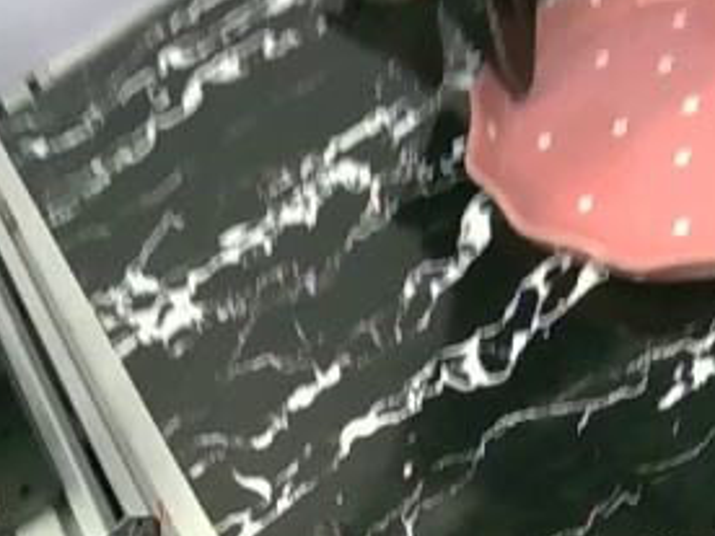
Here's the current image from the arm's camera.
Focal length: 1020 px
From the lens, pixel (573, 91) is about 0.511m away.
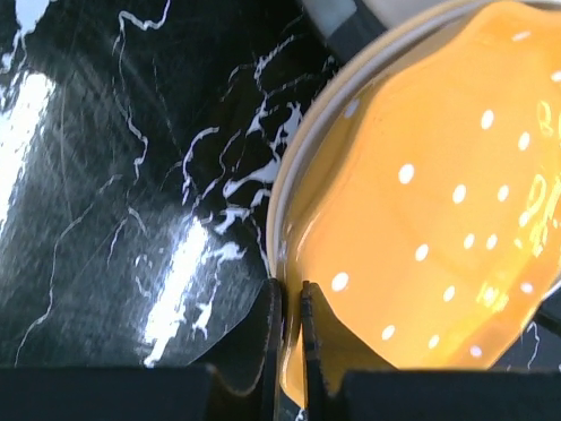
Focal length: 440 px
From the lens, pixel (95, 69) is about 0.195m away.
